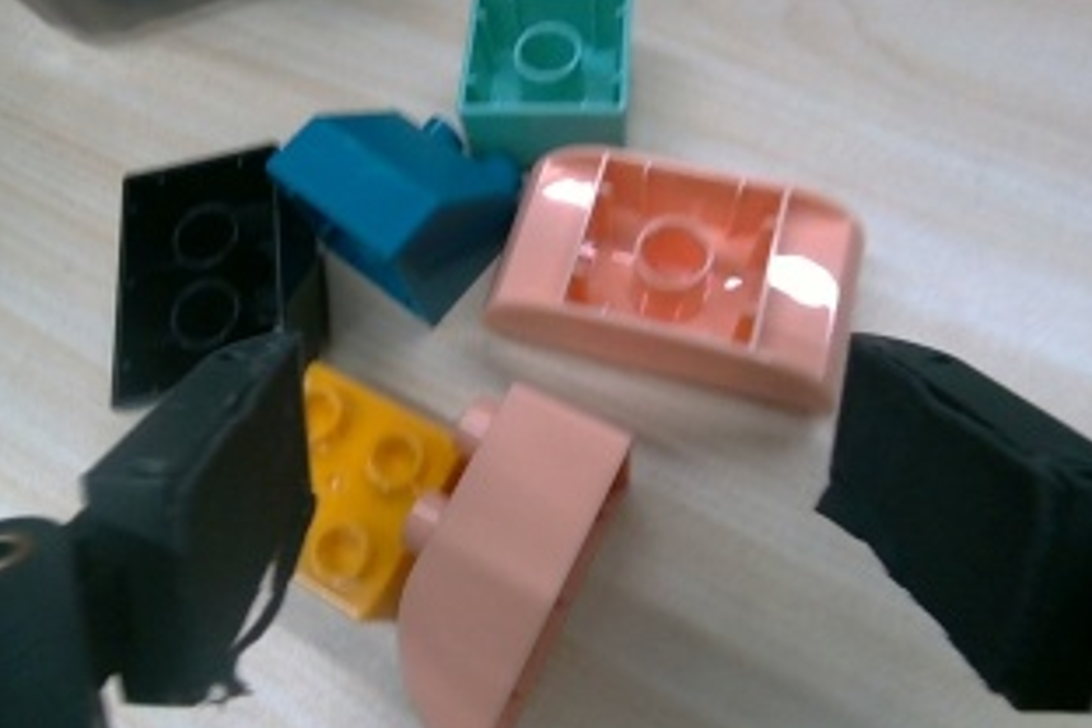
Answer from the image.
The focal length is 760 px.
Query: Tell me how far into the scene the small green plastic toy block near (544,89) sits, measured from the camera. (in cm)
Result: 14.6 cm
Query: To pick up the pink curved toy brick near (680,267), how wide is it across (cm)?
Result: 3.5 cm
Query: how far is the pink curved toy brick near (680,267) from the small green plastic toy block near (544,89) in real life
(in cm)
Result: 4.4 cm
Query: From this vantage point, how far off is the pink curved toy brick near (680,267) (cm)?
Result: 13.3 cm
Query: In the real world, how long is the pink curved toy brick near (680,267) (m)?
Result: 0.057 m
